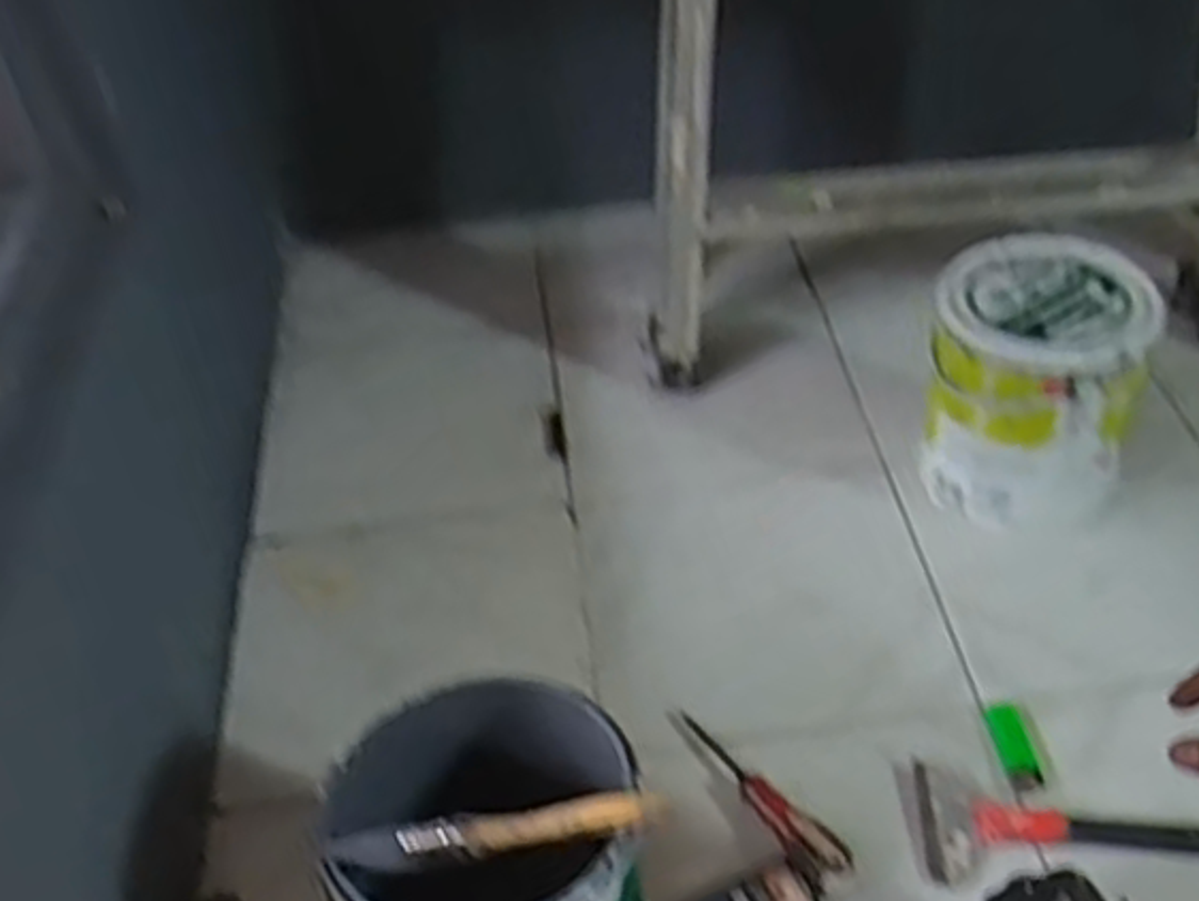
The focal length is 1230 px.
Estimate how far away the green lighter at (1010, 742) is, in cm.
92.4
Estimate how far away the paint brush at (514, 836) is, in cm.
66.0
